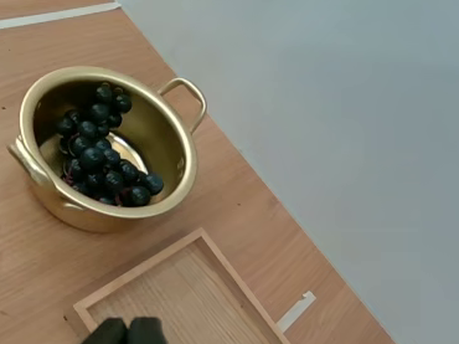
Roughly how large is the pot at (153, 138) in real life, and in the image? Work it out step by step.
True size ≈ 15.8 cm
Edges: (94, 231), (114, 72)
Apparent size = √((114 - 94)² + (231 - 72)²) = 160 px
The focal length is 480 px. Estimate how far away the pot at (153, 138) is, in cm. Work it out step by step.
Depth = focal length × true size / apparent size = 480 × 15.8 / 160 = 47.4 cm
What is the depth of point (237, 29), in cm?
54.3
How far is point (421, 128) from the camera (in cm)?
44.9
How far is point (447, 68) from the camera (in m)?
0.41
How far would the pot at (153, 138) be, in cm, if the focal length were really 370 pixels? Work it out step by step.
Depth = focal length × true size / apparent size = 370 × 15.8 / 160 = 36.5 cm
